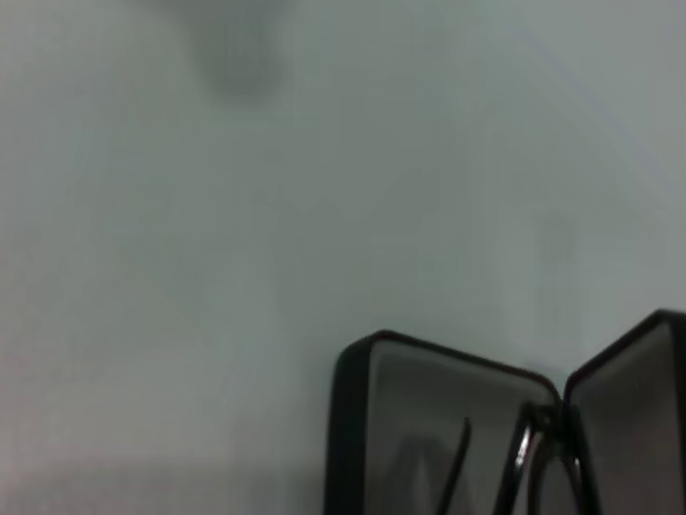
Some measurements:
The camera is separated from the spot at pixel (186, 61) by 0.263 meters.
The camera depth at the spot at pixel (240, 100) is 0.269 meters.
From the viewpoint of this photo, the spot at pixel (82, 155) is 0.237 meters away.
